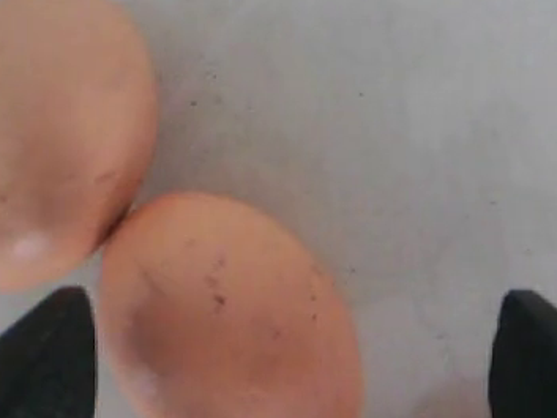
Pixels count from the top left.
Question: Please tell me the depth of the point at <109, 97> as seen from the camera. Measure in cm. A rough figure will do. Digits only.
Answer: 13

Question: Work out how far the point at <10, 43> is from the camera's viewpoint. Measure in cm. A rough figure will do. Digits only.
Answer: 13

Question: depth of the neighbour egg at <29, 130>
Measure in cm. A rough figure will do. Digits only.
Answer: 13

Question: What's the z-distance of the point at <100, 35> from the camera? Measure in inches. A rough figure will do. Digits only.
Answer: 5

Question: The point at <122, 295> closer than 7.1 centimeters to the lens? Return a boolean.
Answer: False

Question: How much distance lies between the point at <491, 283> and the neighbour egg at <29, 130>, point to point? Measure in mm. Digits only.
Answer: 101

